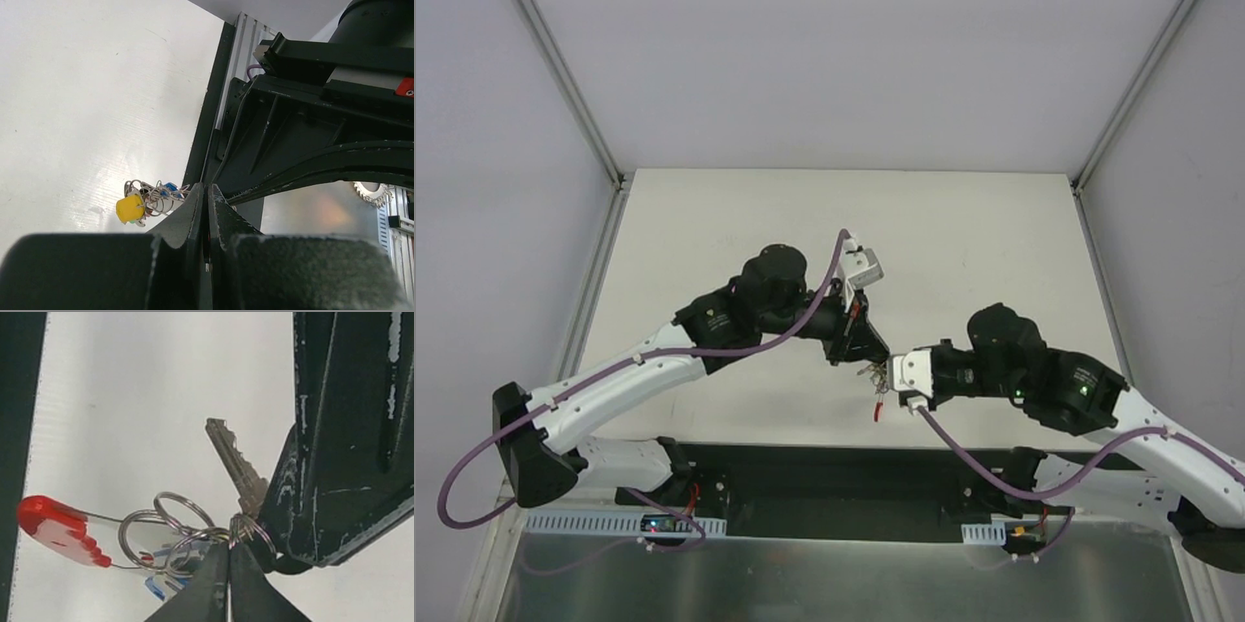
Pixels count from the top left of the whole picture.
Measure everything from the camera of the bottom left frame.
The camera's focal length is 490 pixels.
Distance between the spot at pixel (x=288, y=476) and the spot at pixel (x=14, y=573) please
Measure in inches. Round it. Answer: Looks like 11 inches.
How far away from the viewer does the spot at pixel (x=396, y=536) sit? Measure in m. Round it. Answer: Maybe 0.52 metres.
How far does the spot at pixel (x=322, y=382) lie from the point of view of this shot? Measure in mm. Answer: 121 millimetres.
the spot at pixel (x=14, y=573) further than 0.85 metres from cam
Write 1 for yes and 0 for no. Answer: 0
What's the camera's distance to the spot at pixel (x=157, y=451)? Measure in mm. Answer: Estimated at 426 millimetres.
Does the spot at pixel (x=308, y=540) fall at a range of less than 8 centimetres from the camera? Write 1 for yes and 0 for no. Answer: 0
